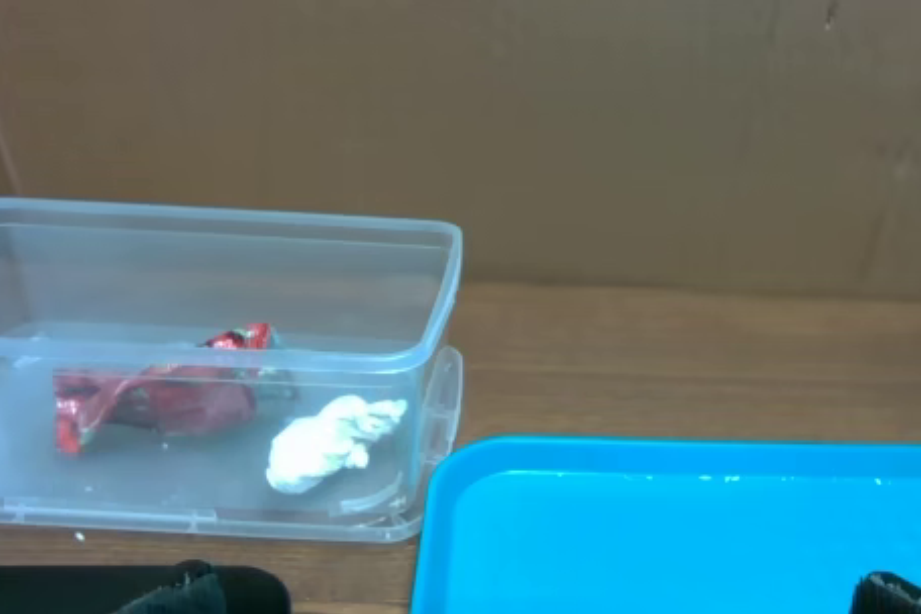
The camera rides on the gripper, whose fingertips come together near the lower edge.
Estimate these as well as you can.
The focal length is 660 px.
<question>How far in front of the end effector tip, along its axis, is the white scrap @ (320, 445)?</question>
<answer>18.8 cm</answer>
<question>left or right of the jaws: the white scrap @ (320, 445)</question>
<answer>left</answer>
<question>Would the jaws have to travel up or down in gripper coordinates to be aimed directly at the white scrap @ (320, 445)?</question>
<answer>down</answer>
